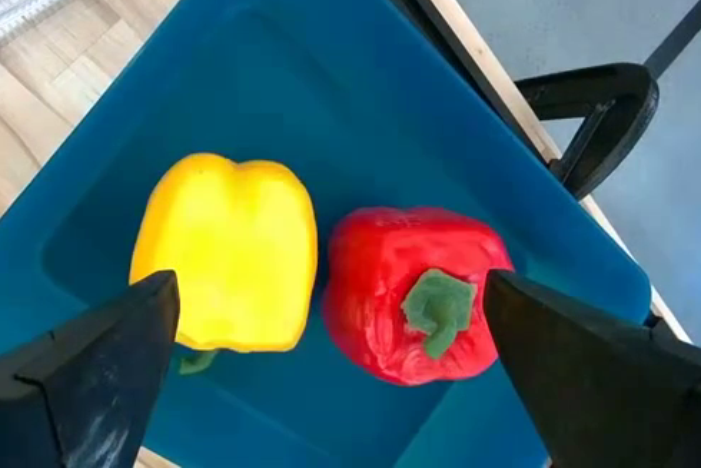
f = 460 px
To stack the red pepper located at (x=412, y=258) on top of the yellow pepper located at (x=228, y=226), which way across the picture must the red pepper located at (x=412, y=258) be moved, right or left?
left

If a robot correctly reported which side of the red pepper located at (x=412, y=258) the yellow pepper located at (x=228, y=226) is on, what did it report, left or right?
left

